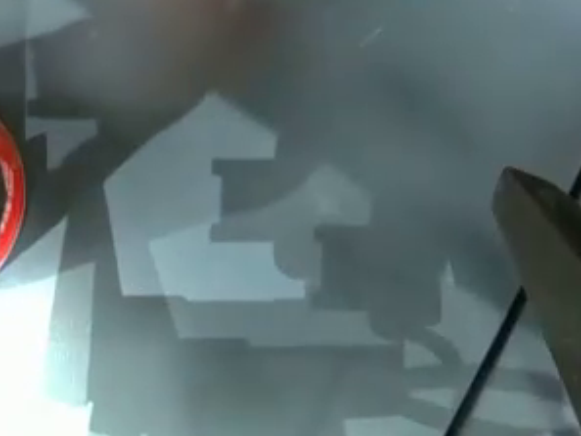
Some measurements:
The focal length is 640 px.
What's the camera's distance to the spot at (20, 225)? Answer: Around 0.178 m.
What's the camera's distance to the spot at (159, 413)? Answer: Around 0.175 m.
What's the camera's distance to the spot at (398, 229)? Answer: Around 0.206 m.
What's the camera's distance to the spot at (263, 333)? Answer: Around 0.188 m.
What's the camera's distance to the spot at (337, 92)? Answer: Around 0.213 m.
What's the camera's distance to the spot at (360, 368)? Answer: Around 0.192 m.
